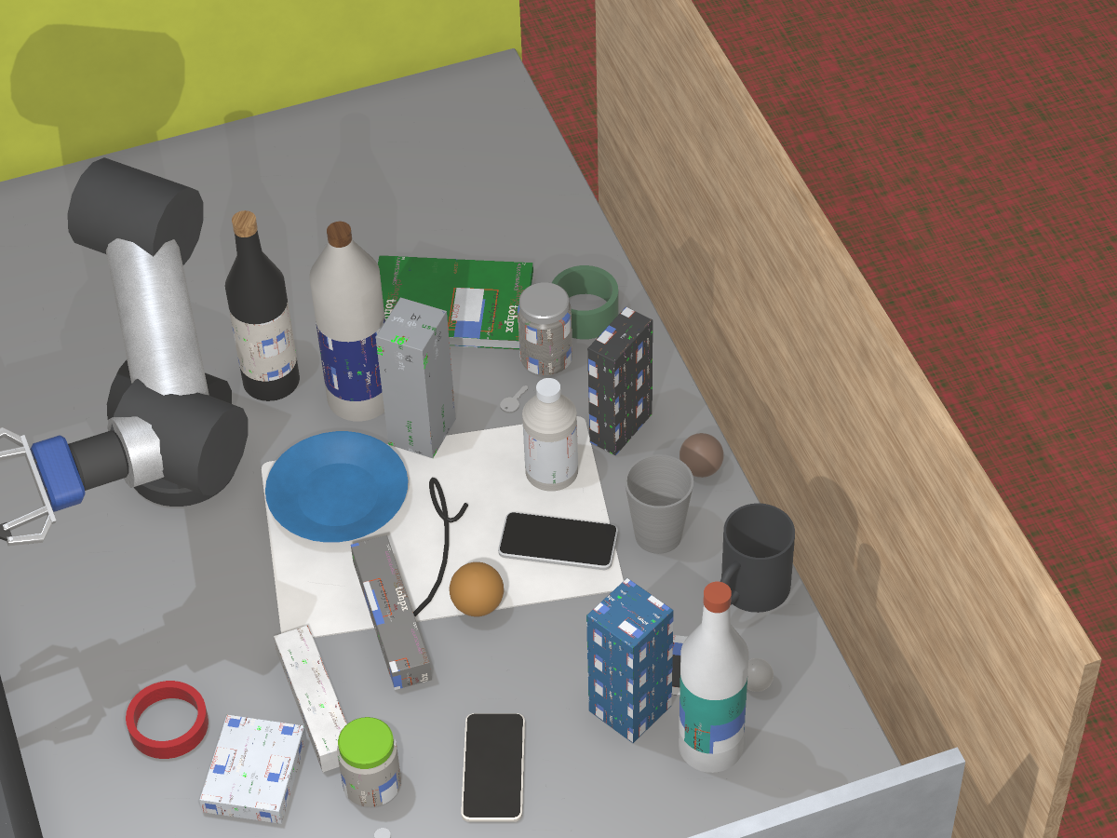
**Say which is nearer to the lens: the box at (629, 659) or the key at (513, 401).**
the box

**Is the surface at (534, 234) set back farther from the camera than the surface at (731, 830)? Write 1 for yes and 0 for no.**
1

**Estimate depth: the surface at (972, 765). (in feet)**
10.0 feet

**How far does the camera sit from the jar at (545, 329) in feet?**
10.5 feet

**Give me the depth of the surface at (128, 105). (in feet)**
11.5 feet

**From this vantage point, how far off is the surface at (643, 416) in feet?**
10.5 feet

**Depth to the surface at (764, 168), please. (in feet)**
10.4 feet

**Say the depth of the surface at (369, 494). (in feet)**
10.3 feet

